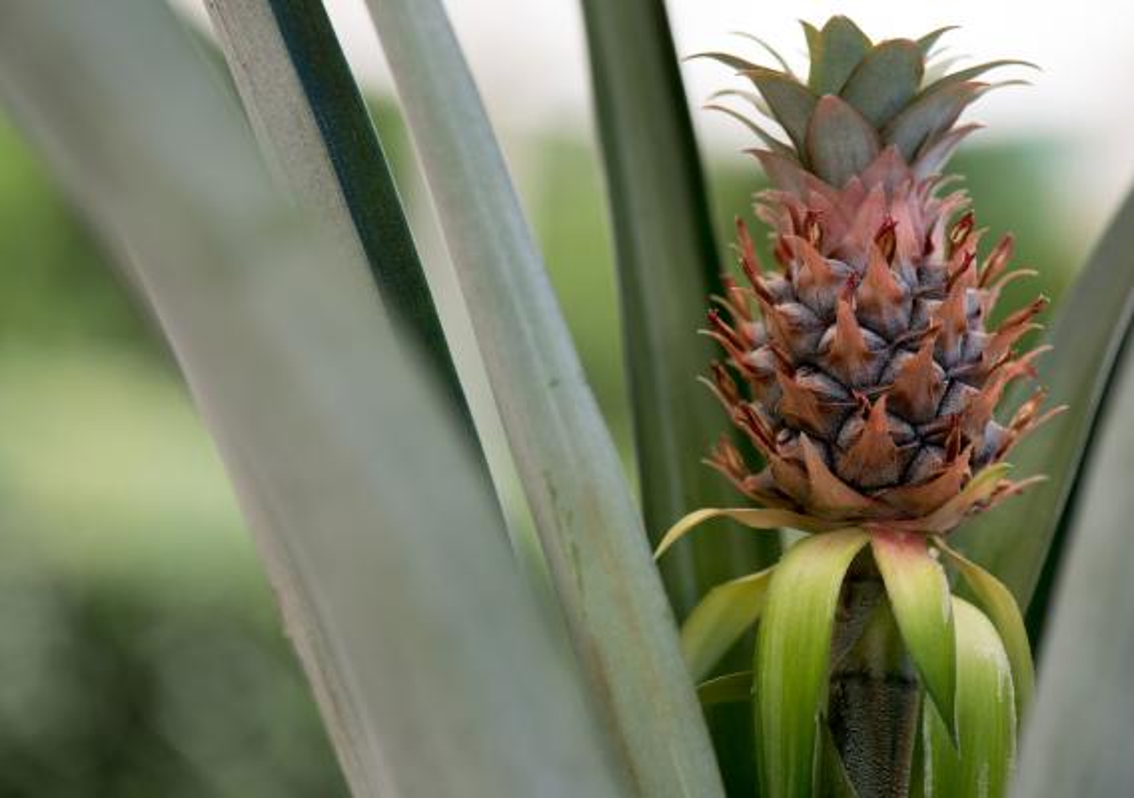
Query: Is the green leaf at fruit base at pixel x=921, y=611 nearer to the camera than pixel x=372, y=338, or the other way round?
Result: Pixel x=372, y=338 sits closer.
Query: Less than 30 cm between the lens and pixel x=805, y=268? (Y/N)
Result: N
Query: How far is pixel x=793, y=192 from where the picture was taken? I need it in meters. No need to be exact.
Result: 0.69 m, roughly.
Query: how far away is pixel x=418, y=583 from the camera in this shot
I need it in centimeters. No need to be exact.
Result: It's about 45 cm away.
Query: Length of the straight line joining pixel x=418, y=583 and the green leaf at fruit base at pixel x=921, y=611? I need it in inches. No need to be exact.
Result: Around 9 in.
